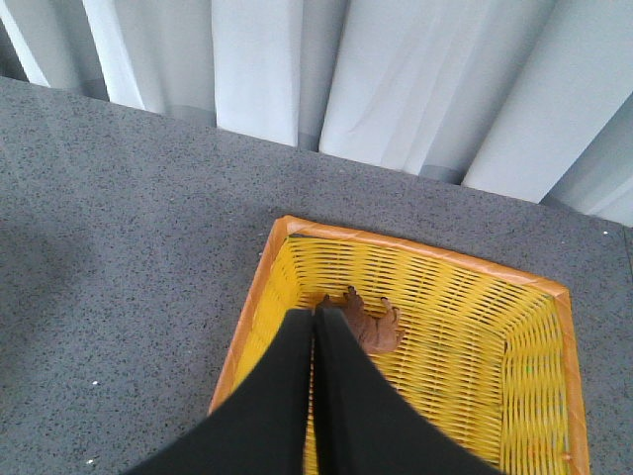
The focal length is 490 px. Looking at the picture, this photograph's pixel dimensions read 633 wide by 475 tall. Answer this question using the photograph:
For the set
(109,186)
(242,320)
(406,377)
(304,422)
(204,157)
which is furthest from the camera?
(204,157)

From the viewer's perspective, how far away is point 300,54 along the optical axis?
1.603 ft

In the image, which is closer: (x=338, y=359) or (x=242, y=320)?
(x=338, y=359)

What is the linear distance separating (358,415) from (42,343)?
0.448 m

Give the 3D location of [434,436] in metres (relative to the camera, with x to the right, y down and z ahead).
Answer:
(0.016, 0.028, 0.065)

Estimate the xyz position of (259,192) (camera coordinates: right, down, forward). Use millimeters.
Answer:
(-61, -38, 553)

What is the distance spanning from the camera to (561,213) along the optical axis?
593mm

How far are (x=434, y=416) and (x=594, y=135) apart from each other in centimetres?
31.0

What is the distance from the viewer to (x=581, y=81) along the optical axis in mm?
437

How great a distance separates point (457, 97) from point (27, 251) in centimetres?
46.1

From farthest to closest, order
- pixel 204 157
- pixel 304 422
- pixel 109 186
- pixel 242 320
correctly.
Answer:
pixel 204 157 > pixel 109 186 > pixel 242 320 > pixel 304 422

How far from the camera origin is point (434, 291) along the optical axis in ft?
1.564

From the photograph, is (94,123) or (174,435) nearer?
(174,435)

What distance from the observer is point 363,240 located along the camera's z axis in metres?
0.460

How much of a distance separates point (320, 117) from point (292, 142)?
0.153 ft

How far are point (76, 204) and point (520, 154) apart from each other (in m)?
0.478

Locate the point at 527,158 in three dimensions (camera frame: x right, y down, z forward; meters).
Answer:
(0.233, -0.073, 0.533)

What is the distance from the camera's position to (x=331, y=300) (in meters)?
0.479

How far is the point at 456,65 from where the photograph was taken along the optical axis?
1.527 feet

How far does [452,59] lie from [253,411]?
452mm

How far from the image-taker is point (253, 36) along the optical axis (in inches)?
18.63

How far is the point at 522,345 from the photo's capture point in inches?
18.25

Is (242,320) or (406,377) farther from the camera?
(406,377)
